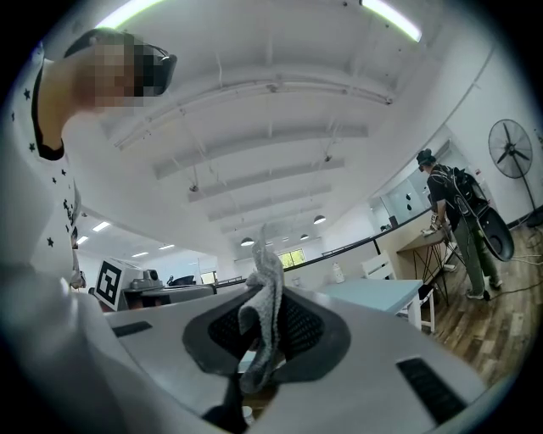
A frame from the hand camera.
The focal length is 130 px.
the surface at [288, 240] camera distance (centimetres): 692.1
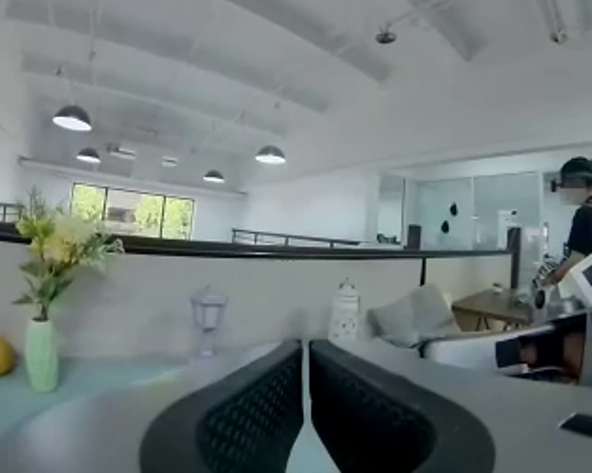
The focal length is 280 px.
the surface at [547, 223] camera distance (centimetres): 365.6
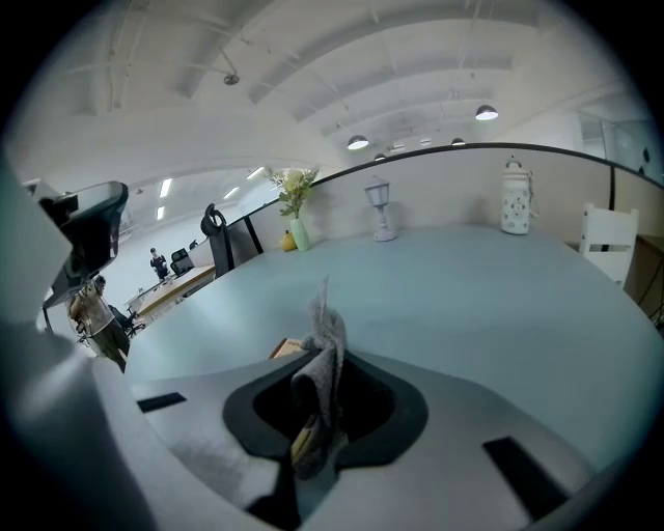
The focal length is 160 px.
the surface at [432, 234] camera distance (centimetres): 39.9
